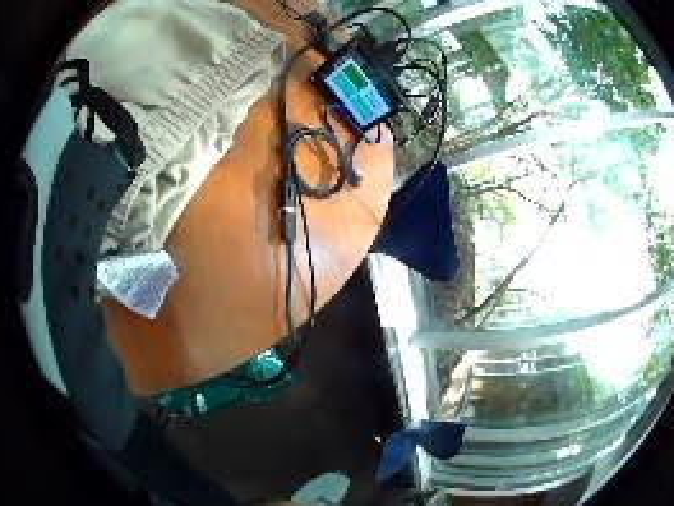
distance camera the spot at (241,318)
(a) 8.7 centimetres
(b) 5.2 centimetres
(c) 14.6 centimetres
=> (c) 14.6 centimetres
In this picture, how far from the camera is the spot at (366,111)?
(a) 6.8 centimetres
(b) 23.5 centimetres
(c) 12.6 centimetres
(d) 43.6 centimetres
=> (b) 23.5 centimetres
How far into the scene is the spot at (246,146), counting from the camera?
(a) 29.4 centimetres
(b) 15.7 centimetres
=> (b) 15.7 centimetres
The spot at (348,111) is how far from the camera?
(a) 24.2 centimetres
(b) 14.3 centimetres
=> (a) 24.2 centimetres
